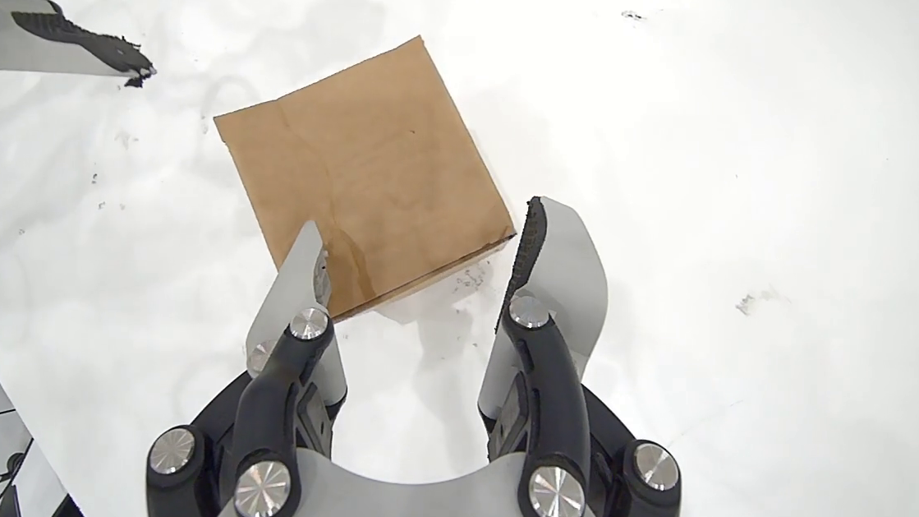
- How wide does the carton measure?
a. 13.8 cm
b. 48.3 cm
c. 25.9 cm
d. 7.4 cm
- d.
